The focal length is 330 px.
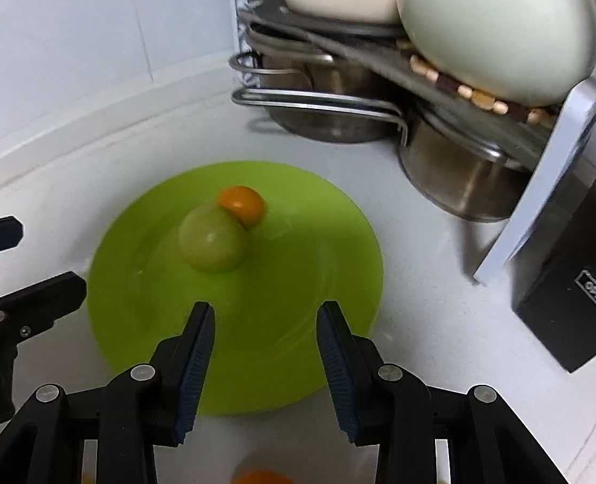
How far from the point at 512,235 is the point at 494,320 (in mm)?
80

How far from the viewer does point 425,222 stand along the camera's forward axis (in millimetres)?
281

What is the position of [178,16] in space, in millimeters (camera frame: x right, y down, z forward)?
(-146, -287, 328)

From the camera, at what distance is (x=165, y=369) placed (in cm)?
7.9

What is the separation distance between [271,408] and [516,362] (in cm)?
18.0

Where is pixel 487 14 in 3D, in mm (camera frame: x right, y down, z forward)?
(107, -119, 125)

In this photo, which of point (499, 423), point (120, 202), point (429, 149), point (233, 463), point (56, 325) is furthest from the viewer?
point (120, 202)

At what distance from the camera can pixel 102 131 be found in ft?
1.198

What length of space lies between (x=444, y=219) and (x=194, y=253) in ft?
0.716

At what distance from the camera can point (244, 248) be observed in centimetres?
23.6

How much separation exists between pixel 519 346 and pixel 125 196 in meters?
0.379

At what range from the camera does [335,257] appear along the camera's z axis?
0.800ft

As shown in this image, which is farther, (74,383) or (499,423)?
(74,383)

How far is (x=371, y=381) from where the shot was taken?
75 millimetres

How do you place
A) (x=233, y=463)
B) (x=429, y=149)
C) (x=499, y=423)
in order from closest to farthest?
1. (x=499, y=423)
2. (x=233, y=463)
3. (x=429, y=149)

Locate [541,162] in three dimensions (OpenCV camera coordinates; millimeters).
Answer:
(131, -39, 138)

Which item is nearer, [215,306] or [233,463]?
[233,463]

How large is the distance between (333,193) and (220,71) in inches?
10.73

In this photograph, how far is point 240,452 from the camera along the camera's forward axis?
0.166m

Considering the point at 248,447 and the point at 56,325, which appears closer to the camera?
the point at 248,447

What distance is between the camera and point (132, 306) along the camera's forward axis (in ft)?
0.703

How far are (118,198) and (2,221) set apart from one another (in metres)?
0.178

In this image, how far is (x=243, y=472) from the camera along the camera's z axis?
0.158 metres
